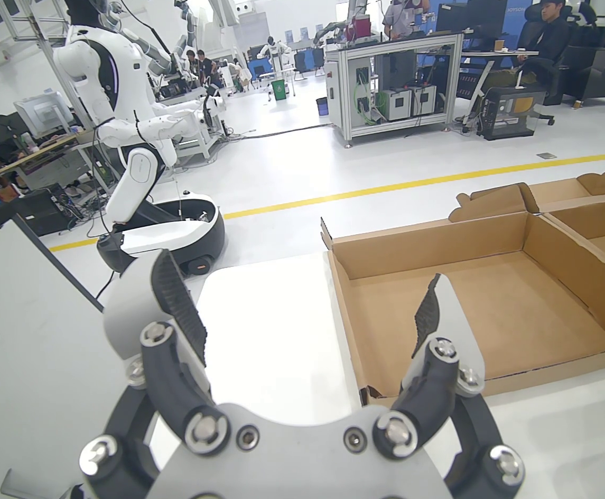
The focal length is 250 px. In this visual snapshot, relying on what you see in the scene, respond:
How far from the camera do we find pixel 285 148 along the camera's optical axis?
3281mm

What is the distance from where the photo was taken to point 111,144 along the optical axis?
3.634 ft

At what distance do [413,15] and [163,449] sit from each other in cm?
379.0

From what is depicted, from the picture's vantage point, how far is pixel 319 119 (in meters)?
3.975

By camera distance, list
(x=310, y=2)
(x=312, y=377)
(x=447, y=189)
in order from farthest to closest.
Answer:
(x=310, y=2), (x=447, y=189), (x=312, y=377)

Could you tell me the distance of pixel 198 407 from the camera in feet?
0.198

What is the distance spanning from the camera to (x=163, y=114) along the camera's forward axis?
1331 mm

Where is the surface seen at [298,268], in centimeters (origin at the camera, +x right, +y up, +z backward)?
(-0.8, -3.4, -46.3)

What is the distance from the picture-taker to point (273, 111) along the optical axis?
482.6cm

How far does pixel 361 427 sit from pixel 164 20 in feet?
17.460

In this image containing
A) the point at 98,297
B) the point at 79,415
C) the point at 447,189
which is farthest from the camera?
the point at 447,189

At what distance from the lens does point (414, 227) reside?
0.406 meters

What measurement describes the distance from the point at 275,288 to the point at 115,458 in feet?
1.224

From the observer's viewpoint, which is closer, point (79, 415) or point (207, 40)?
point (79, 415)

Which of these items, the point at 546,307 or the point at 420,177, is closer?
the point at 546,307

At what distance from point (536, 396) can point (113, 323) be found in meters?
0.361

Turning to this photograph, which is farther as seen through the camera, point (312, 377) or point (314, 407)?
point (312, 377)

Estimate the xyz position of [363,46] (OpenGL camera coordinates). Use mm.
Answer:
(567, 1902, -2370)

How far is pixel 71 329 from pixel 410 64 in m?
3.711

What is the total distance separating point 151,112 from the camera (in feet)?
3.791

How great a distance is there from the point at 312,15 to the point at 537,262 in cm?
655.1

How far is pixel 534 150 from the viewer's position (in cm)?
223.3

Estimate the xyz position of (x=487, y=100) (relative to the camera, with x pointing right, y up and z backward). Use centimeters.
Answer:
(185.4, 149.7, -248.0)
